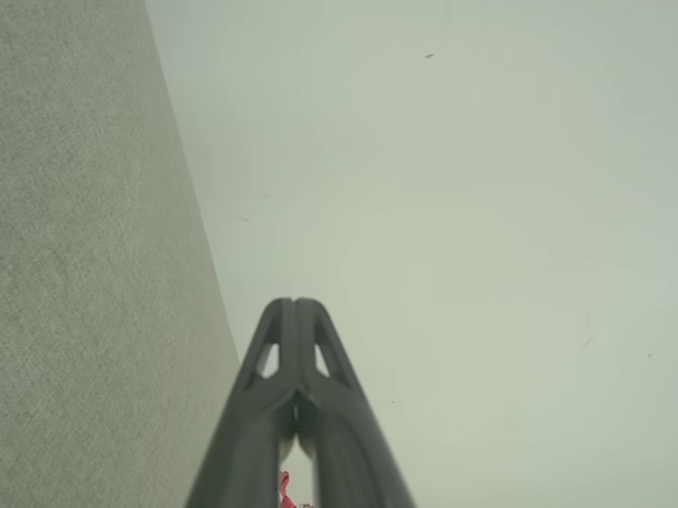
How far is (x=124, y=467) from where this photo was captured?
0.250m

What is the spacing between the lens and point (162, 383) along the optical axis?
1.041 ft

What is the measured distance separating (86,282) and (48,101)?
8.9 cm

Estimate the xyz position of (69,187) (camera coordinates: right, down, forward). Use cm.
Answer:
(-13.3, -3.4, 22.9)

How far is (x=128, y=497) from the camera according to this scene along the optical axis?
0.815 ft

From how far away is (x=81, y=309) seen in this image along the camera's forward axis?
0.226m

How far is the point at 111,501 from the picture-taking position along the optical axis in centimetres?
23.2

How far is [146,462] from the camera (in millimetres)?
275

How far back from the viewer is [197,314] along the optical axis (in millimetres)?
428

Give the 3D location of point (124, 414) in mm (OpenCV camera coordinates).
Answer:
(-121, 91, 257)

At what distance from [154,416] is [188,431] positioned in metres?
0.065

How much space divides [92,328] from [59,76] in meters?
0.128

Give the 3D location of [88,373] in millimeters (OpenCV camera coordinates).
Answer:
(-124, 59, 224)

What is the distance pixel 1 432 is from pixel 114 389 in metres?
0.086

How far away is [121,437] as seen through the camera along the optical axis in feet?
0.818

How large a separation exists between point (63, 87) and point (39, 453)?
0.584ft

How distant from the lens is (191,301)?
414 millimetres
